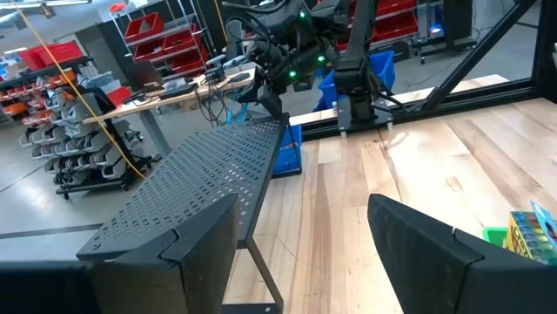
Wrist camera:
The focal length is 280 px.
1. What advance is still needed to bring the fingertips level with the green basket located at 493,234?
14.9 centimetres
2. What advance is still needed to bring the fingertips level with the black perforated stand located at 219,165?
29.4 centimetres
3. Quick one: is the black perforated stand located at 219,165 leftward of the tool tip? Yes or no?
yes
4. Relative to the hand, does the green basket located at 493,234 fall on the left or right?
right
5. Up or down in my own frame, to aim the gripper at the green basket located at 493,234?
down
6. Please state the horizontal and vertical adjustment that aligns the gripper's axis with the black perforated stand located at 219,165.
10.2 centimetres left; 9.5 centimetres down
